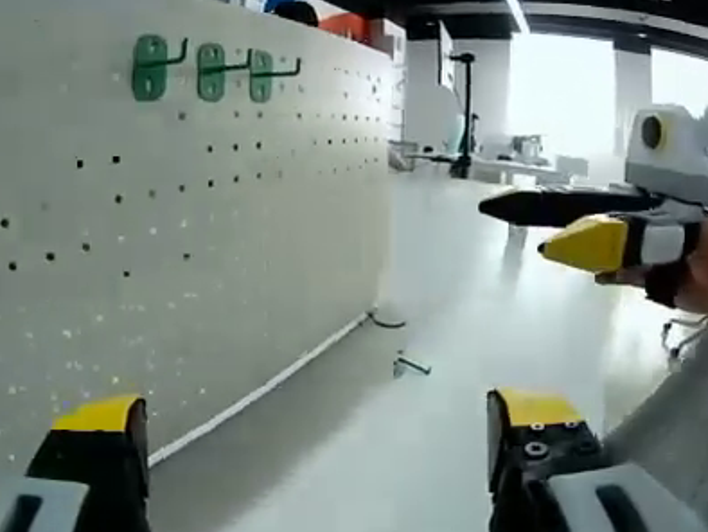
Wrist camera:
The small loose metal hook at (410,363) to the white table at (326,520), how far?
Roughly 23.3 cm.
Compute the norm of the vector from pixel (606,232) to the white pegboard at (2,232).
Roughly 31.2 cm.
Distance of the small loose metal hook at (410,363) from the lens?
Roughly 44.9 cm.
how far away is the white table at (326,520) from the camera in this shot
Roughly 24.8 cm.
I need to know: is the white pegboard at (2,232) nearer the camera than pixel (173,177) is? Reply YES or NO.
YES.
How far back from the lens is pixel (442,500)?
Roughly 26.8 cm.
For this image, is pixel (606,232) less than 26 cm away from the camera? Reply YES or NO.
YES.
